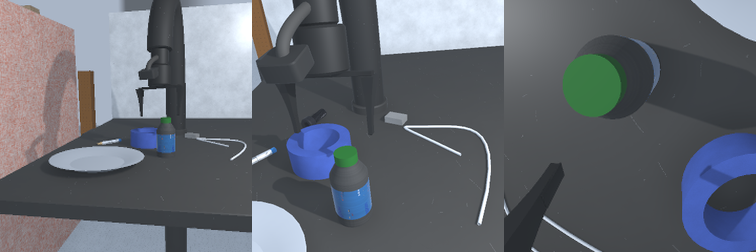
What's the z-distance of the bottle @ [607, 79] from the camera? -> around 11 cm
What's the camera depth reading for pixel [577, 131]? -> around 24 cm
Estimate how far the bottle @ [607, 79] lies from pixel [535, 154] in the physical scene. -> around 19 cm
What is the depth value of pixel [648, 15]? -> around 20 cm
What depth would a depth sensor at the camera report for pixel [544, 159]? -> around 26 cm
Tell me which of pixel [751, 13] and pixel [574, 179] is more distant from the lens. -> pixel [574, 179]
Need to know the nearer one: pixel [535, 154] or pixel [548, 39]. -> pixel [548, 39]
